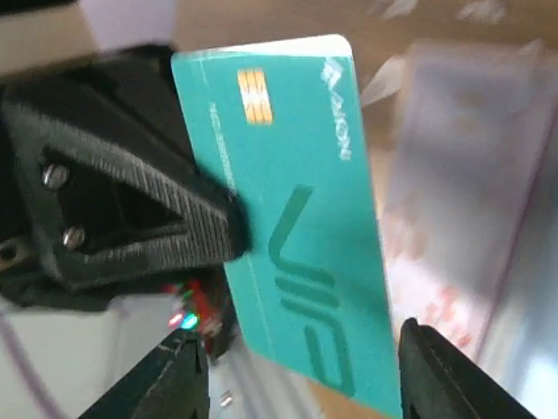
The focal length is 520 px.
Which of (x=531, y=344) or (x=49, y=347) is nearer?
(x=531, y=344)

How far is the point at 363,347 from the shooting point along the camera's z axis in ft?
0.367

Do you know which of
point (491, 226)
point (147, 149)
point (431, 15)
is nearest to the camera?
point (147, 149)

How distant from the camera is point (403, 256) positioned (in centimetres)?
18.9

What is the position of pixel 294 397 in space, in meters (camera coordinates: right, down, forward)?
(0.008, 0.097, 0.271)

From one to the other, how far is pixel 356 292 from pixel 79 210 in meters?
0.086

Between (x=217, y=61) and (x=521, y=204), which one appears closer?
(x=217, y=61)

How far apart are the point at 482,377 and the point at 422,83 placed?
13.3 centimetres

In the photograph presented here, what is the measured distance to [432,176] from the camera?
0.577ft

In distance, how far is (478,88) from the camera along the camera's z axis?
0.517 feet

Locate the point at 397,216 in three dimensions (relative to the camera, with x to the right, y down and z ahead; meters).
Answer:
(0.045, 0.002, 0.194)

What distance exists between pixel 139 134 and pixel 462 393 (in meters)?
0.098

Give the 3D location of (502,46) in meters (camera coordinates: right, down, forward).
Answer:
(0.067, -0.049, 0.149)

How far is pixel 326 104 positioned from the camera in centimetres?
9.0

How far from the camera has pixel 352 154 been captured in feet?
0.301

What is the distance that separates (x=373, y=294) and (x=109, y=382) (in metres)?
0.891

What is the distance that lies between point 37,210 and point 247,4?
0.247 meters

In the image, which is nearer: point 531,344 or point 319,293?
point 319,293

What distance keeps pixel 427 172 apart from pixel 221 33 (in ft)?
0.895

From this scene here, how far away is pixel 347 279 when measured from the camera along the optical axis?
10.6 centimetres

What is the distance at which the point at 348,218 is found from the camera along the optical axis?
100 mm

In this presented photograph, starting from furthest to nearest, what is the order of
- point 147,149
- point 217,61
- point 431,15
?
point 431,15, point 147,149, point 217,61

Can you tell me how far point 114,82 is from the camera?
0.149 m
